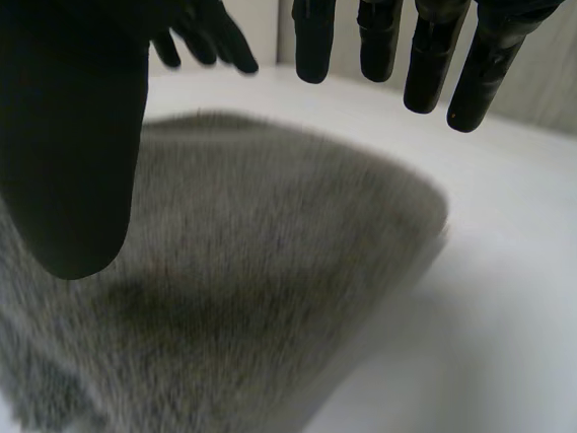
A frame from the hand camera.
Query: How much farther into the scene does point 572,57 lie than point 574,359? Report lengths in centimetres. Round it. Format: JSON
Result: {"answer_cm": 31}
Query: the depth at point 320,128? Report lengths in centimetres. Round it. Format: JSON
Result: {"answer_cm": 57}
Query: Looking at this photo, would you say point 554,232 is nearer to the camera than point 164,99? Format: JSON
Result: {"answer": true}
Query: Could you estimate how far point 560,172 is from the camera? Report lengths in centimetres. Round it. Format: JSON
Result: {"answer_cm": 44}
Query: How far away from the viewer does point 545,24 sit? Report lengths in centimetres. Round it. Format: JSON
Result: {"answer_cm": 52}
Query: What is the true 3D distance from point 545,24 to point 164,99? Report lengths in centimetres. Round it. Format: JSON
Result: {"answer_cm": 57}
